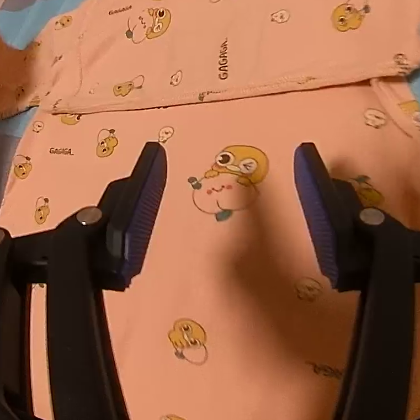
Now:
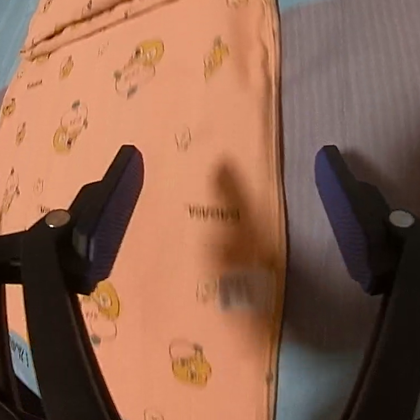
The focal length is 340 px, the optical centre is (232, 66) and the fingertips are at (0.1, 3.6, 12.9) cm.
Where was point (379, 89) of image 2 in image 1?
out of view
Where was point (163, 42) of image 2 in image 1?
[268, 154]
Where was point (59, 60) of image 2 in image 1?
[97, 130]
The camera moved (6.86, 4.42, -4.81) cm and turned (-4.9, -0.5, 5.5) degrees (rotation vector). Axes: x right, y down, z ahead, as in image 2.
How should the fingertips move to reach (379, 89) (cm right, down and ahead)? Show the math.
In image 1: out of view, so can't triangulate
Depth ≈ 13.1 cm
Right of the camera ≈ 6.1 cm
Down from the camera ≈ 0.9 cm
Offset = (right, down, depth) − fingertips = (6.1, 0.9, 13.1) − (0.1, 3.6, 12.9) = (6.0, -2.7, 0.2) cm
Between the fingers? no
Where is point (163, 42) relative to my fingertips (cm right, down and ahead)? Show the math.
In image 1: (268, 154)
Lens distortion: small
Without the rotation = (268, 154) rotated by (4.9, 0.5, -5.5) degrees = (277, 120)
Disparity in x = 277 − 163 = 114 px
Pixels from centre = 277 − 232 = 45 px
Depth = (focal length × move right − pixels from centre × move ahead) / disparity = (340 × 6.86 − 45 × (-4.81)) / 114 = (2332.4 − (-216.45)) / 114 = 2548.85 / 114 = 22.4 cm
Right of the camera = (x − centre x) × depth / focal length = (163 − 232) × 22.4 / 340 = -4.5 cm
Down from the camera = (y − centre y) × depth / focal length = (42 − 66) × 22.4 / 340 = -1.6 cm
Offset = (right, down, depth) − fingertips = (-4.5, -1.6, 22.4) − (0.1, 3.6, 12.9) = (-4.6, -5.2, 9.5) cm
Between the fingers? no
